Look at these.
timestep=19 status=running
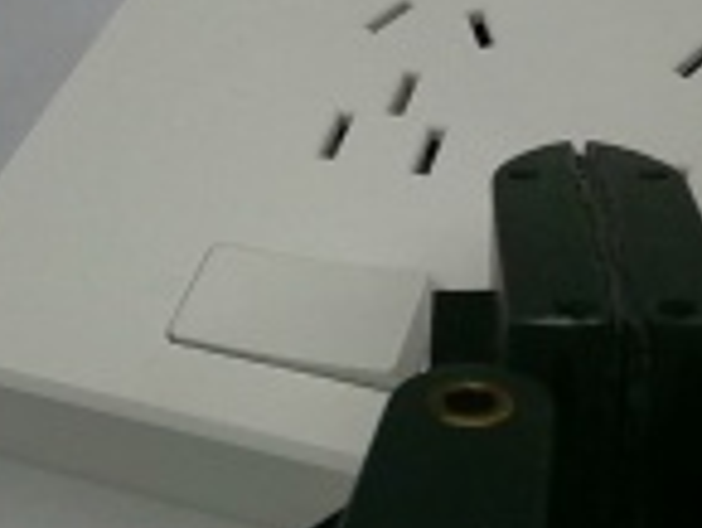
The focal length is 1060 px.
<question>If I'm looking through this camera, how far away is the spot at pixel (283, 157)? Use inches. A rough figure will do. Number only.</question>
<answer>5</answer>
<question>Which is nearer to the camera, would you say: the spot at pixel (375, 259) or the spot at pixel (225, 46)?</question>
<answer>spot at pixel (375, 259)</answer>
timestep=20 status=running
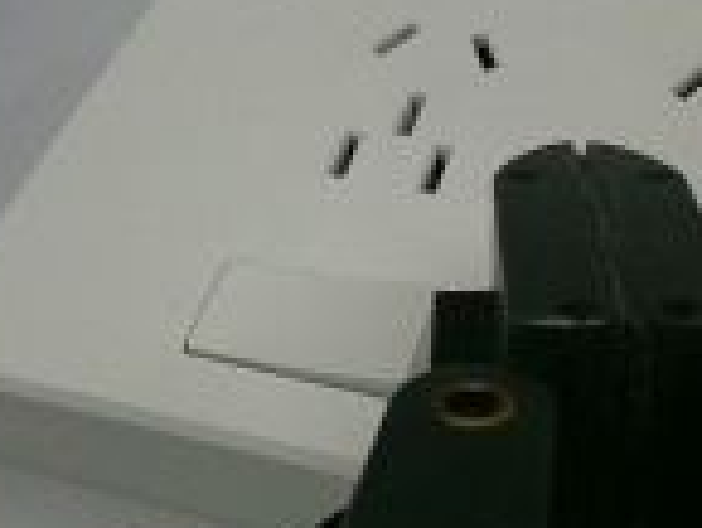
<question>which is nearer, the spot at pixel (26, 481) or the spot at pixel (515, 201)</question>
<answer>spot at pixel (515, 201)</answer>
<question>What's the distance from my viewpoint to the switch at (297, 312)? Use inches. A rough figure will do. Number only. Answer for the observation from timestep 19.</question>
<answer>5</answer>
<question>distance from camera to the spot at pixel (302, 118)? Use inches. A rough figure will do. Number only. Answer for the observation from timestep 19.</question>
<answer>6</answer>
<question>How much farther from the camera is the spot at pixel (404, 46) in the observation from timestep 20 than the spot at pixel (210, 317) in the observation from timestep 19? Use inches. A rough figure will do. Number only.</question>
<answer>1</answer>
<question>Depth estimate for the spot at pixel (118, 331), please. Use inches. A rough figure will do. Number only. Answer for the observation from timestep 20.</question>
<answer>5</answer>
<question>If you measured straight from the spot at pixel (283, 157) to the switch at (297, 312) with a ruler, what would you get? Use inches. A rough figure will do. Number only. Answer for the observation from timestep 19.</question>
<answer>1</answer>
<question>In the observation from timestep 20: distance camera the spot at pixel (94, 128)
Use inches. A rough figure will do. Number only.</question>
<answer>6</answer>
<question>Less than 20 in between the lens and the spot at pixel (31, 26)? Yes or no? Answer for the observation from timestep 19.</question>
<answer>yes</answer>
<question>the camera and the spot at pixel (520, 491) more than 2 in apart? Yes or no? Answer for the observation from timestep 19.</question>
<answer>yes</answer>
